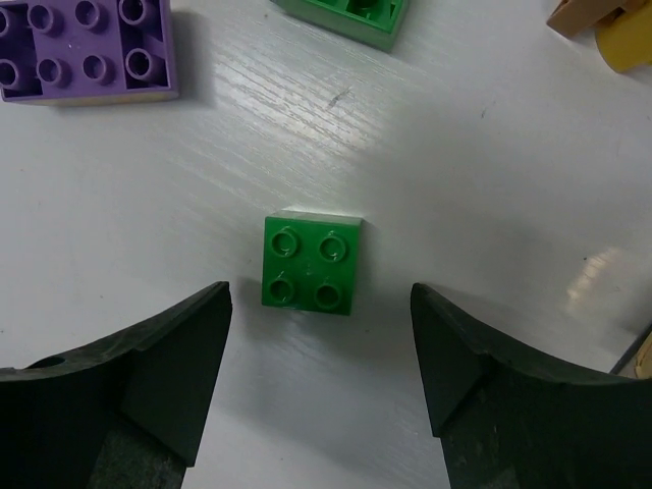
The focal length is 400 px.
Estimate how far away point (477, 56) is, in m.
0.13
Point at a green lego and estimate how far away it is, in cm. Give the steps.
Location: (311, 249)
Edge pixels: (303, 309), (314, 214)
Apparent span = sqrt((314 - 303)^2 + (309 - 214)^2) = 96 px
Real span: about 3.5 cm
Depth = focal length * real span / apparent span = 400 * 3.5 / 96 = 14.6 cm
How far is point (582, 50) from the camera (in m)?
0.13
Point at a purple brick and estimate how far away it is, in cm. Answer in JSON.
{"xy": [68, 51], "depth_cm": 12.9}
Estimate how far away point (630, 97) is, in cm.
12.9
